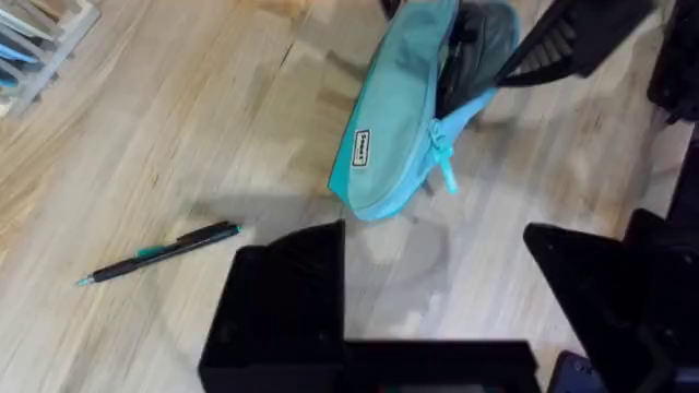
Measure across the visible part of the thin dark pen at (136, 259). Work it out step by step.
Physical size ≈ 14.6 cm
Opposite edges: (79, 280), (238, 225)
Size in pixels = √((238 - 79)² + (280 - 225)²) = 168 px
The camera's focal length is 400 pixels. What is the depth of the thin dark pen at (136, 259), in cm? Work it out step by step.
Depth = focal length × physical size / size in pixels = 400 × 14.6 / 168 = 34.8 cm
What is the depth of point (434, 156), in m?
0.335
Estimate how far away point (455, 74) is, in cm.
37.8
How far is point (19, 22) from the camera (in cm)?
29.4
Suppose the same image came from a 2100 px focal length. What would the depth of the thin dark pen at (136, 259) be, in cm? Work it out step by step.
Depth = focal length × physical size / size in pixels = 2100 × 14.6 / 168 = 182.5 cm
